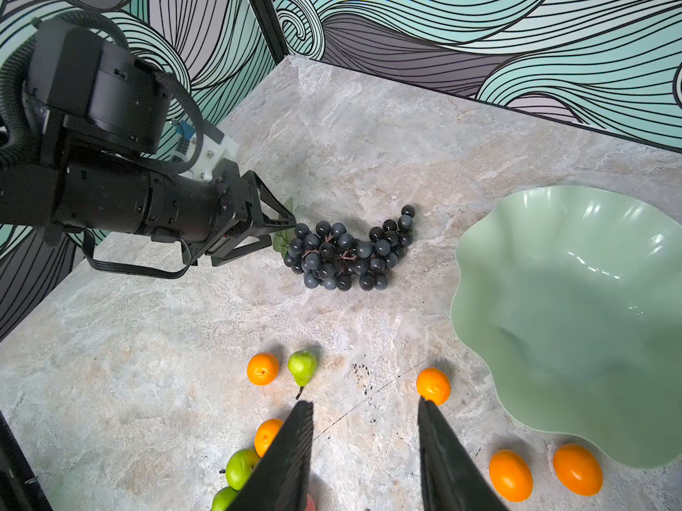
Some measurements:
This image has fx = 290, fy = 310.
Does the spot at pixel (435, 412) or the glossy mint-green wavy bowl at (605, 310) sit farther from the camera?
the glossy mint-green wavy bowl at (605, 310)
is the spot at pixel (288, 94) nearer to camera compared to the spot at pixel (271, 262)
nope
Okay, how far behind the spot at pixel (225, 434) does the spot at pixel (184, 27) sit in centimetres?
19.6cm
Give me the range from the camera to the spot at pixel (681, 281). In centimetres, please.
23.3cm
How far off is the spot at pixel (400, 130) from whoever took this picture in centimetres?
45.5cm
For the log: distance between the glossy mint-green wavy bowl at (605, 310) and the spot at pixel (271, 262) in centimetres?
38.9cm
